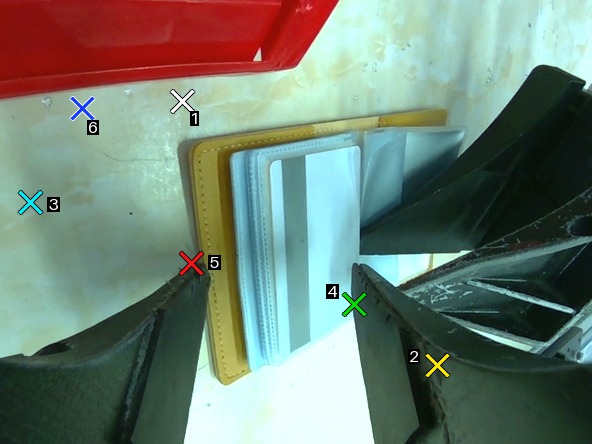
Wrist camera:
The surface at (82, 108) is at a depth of 0.117 m.
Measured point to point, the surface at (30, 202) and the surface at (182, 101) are 0.058 m apart.
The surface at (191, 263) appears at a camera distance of 0.151 m.
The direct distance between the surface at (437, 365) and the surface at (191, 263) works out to 0.103 m.
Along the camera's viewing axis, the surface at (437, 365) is 0.071 m out.
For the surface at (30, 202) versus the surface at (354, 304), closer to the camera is the surface at (30, 202).
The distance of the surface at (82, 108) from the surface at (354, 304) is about 0.110 m.
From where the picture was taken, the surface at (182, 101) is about 0.136 m away.
